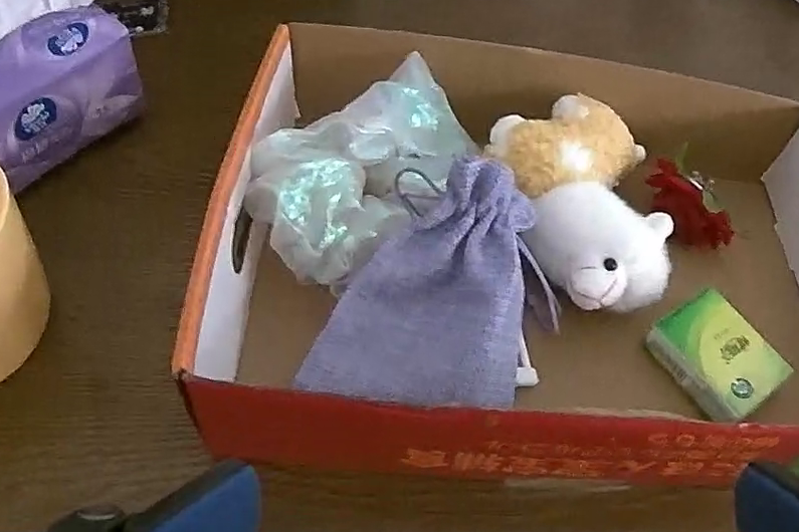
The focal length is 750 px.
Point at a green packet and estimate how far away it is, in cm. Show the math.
Pixel: (719, 355)
Edges: (673, 310), (762, 407)
Size in pixels = sqrt((762 - 673)**2 + (407 - 310)**2) = 132 px
Physical size ~ 6.8 cm
Distance = focal length * physical size / size in pixels = 750 * 6.8 / 132 = 38.6 cm
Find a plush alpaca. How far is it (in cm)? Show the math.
Pixel: (588, 221)
Edges: (534, 221), (667, 280)
Size in pixels = sqrt((667 - 534)**2 + (280 - 221)**2) = 145 px
Physical size ~ 7.3 cm
Distance = focal length * physical size / size in pixels = 750 * 7.3 / 145 = 37.8 cm
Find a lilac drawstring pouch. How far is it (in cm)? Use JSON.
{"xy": [432, 293], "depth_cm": 33.7}
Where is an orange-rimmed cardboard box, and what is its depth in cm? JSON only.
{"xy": [557, 450], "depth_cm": 30.0}
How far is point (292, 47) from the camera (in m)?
0.40
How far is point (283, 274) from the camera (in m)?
0.37
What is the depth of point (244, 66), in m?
0.47
